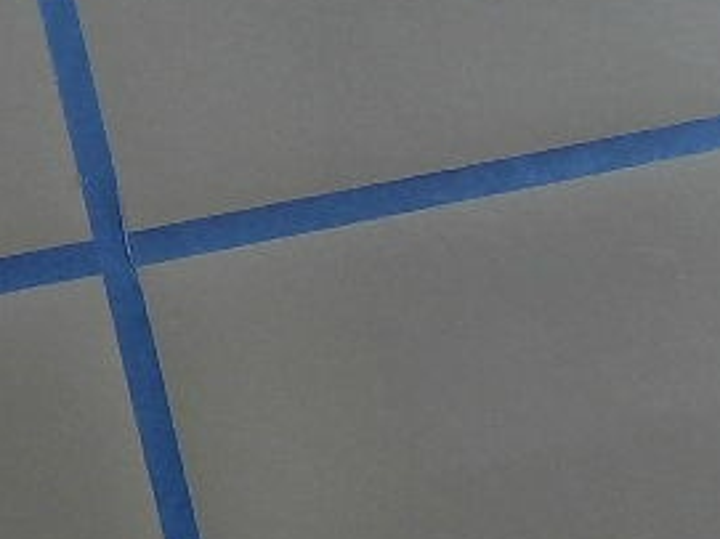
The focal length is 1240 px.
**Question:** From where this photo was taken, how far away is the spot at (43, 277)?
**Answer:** 35.9 cm.

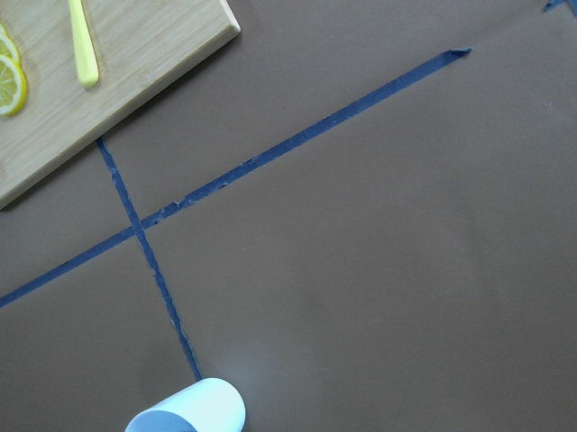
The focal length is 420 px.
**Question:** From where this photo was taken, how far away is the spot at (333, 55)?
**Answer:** 33.8 cm.

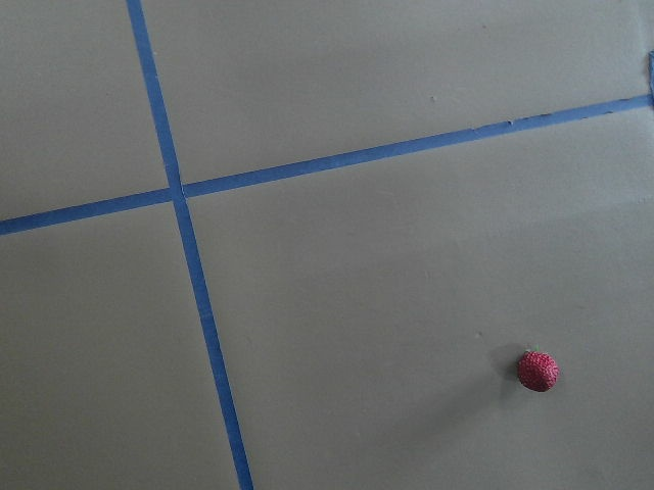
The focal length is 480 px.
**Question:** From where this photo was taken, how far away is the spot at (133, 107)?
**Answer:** 34.1 cm.

